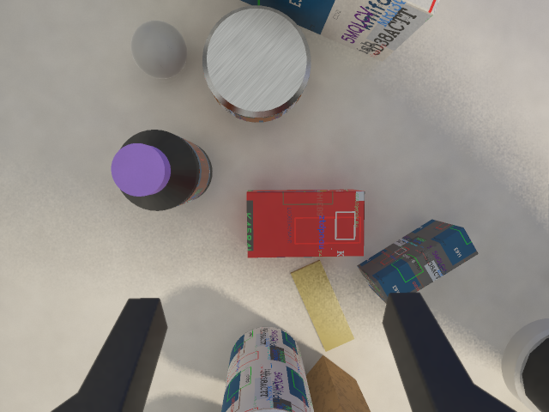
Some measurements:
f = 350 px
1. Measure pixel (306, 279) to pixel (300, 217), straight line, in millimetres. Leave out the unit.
70
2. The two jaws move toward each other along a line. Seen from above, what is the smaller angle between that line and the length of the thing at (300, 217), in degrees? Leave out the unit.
1
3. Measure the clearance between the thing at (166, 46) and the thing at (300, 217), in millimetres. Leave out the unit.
110
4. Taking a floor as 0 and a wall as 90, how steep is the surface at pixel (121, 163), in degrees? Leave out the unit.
0
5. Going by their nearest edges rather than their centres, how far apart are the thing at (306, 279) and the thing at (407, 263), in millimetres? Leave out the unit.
29
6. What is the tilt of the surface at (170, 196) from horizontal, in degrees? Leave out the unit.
58
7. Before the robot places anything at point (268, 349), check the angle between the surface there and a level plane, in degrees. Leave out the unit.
90
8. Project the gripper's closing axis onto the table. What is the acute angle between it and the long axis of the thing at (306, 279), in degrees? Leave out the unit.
67
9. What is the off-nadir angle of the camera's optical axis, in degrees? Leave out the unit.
6
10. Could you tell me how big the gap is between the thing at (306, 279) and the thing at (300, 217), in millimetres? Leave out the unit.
11
